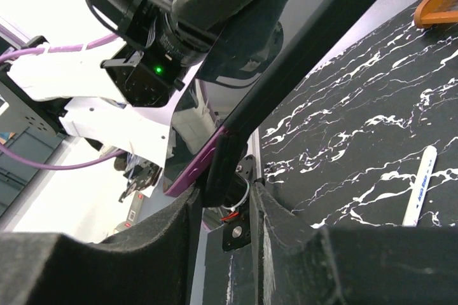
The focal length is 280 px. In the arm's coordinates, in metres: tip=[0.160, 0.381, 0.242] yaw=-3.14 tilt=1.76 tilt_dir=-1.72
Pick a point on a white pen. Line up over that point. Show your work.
White pen: pixel (414, 208)
Where the gripper would land: (225, 187)
Gap right in the picture ≈ 0.079 m
Gap up in the picture ≈ 0.087 m, ignoring height (the point only appears below the landing spot because of the viewpoint)
Picture right, in the arm's axes = (cos(yaw), sin(yaw)) = (cos(-3.14), sin(-3.14)) = (-1.000, -0.002)
Picture up, in the arm's axes = (-sin(yaw), cos(yaw)) = (0.002, -1.000)
Move = gap right × picture right + gap up × picture up = 0.079 × (-1.000, -0.002) + 0.087 × (0.002, -1.000) = (-0.079, -0.087) m
New position = tip + move = (0.160, 0.381) + (-0.079, -0.087) = (0.081, 0.294) m
Distance to move = √((-0.079)² + (-0.087)²) = 0.118 m
Lined up before moving (within 0.02 m)? 0.118 ≥ 0.02, so no
